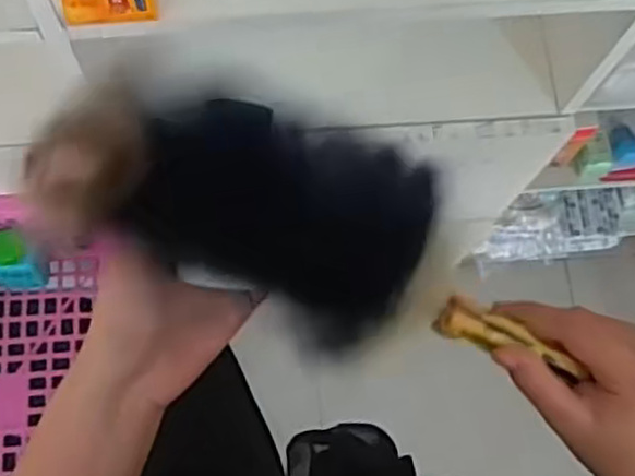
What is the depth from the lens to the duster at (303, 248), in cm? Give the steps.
Edges: (27, 147), (586, 373)
Actual size parallel to the image plane ≈ 29.3 cm
Size in the image = √((586 − 27)² + (373 − 147)²) = 603 px
Focal length ≈ 780 px
Distance from the camera = focal length × actual size / size in the image = 780 × 29.3 / 603 = 37.9 cm
